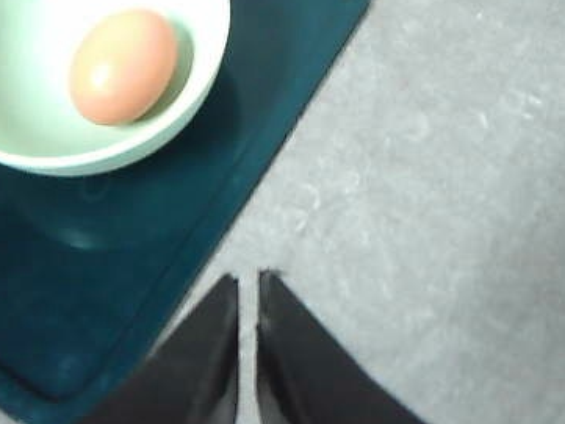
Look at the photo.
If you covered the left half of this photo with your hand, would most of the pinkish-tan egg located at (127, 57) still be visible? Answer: no
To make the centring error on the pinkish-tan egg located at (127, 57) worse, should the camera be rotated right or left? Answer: right
